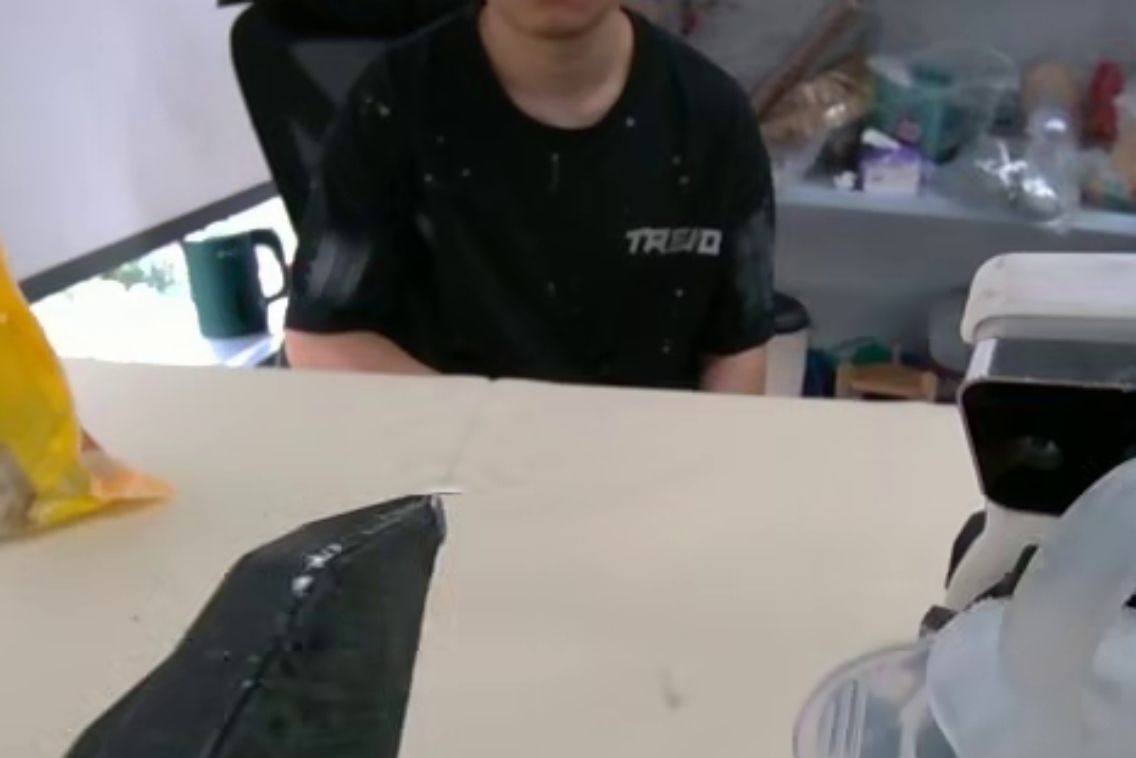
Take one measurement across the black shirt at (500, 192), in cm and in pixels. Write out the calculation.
Real span: about 43.1 cm
Opposite edges: (316, 182), (771, 209)
Apparent span = sqrt((771 - 316)^2 + (209 - 182)^2) = 456 px
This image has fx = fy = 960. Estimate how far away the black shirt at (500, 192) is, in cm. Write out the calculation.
Depth = focal length * real span / apparent span = 960 * 43.1 / 456 = 90.7 cm
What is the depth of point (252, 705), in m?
0.062
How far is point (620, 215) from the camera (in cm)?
89.8
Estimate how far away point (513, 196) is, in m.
0.881
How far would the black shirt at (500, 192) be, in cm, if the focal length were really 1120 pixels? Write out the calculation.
Depth = focal length * real span / apparent span = 1120 * 43.1 / 456 = 105.9 cm
